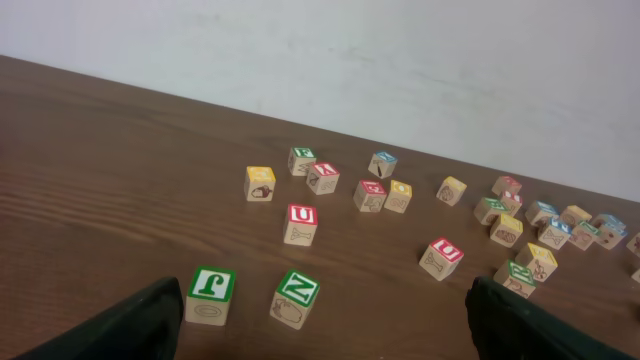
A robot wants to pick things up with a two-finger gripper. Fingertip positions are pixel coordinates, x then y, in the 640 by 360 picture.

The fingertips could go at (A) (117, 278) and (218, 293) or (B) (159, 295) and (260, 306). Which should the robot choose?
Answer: B

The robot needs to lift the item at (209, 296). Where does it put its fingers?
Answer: [[176, 298], [244, 306]]

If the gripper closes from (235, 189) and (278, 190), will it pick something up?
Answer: Yes

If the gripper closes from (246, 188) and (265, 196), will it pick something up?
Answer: No

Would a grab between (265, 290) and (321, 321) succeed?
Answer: Yes

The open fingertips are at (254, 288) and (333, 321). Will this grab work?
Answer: Yes

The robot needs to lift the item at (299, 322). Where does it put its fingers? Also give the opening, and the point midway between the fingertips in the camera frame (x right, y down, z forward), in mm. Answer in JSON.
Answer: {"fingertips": [[266, 292], [321, 319]], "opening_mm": 51, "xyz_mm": [-24, 105, 272]}

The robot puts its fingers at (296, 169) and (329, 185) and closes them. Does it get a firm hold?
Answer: No

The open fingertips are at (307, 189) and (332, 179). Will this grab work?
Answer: Yes

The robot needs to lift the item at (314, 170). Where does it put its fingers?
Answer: [[303, 176], [338, 192]]

